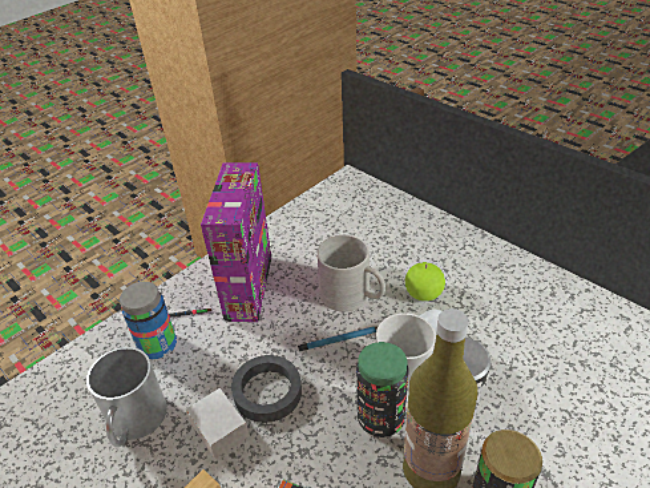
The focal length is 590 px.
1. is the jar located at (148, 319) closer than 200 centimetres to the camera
yep
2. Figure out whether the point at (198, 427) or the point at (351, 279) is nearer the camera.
the point at (198, 427)
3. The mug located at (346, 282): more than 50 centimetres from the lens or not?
yep
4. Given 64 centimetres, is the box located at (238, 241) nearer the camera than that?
nope
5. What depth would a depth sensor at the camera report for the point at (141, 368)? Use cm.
86.9 centimetres
